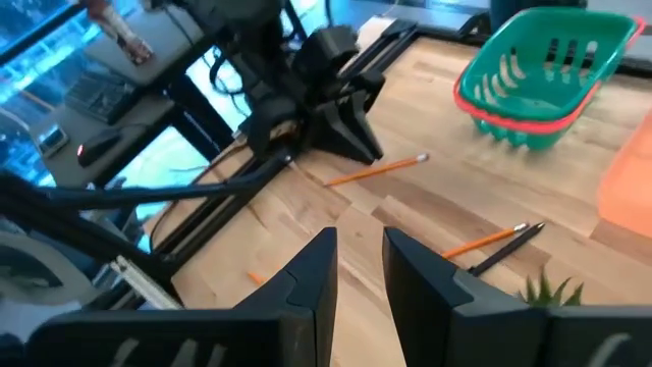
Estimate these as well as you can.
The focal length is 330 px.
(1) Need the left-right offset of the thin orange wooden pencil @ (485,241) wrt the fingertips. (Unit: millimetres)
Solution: right: 190 millimetres
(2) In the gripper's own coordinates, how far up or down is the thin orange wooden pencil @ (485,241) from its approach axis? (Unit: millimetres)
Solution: down: 166 millimetres
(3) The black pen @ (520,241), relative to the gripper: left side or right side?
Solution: right
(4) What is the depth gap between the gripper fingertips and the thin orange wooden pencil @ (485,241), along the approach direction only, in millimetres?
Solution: about 283 millimetres
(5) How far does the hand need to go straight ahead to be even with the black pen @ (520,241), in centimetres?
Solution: about 26.6 centimetres
